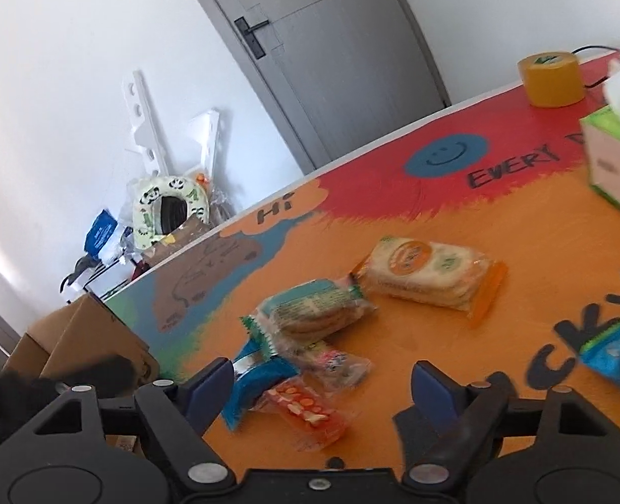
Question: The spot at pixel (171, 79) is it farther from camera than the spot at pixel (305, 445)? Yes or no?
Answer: Yes

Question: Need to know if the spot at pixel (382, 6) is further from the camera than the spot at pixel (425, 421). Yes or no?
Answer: Yes

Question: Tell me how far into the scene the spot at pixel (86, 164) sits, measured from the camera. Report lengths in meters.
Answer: 1.73

